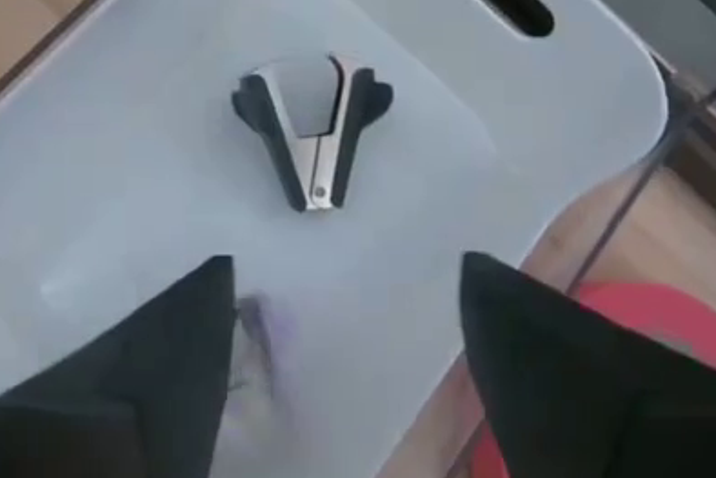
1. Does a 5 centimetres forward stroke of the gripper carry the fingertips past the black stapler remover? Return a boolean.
False
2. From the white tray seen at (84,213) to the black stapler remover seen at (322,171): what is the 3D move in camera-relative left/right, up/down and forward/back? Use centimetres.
8.3 centimetres right, then 1.5 centimetres up, then 0.6 centimetres forward
